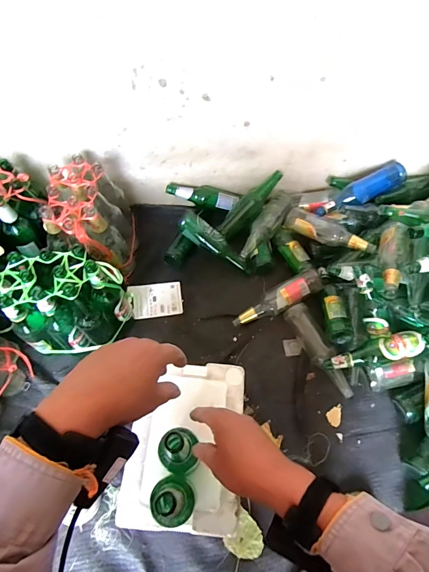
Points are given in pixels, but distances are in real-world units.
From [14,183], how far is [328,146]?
0.838m

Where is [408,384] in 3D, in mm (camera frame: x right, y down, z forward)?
(474, 240, 846)

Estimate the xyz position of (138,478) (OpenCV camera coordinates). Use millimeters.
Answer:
(-148, 374, 683)

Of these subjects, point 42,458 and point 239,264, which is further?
point 239,264

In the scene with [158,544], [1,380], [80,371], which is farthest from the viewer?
[1,380]

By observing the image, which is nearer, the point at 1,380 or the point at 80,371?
the point at 80,371

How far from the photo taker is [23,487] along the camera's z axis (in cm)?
27.1

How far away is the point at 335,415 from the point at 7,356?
81.1 centimetres

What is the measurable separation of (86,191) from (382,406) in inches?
36.01

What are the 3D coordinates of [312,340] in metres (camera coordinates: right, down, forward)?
(0.256, 0.141, 0.907)

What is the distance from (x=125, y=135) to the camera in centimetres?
89.8

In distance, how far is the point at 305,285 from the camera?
0.922 meters

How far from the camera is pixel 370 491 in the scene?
2.550 feet

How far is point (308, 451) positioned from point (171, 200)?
0.814 metres

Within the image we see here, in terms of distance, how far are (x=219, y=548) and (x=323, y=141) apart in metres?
1.013

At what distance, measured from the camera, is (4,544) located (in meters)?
0.258

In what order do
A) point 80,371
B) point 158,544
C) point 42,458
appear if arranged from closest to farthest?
point 42,458 < point 80,371 < point 158,544

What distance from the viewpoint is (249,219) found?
1043 mm

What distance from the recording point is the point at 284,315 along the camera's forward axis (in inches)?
37.20

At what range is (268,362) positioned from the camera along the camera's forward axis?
92.0 cm

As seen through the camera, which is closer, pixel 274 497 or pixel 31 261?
pixel 274 497

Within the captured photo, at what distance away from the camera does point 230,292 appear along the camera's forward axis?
1.021 meters

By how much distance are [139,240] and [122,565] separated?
80.1 cm
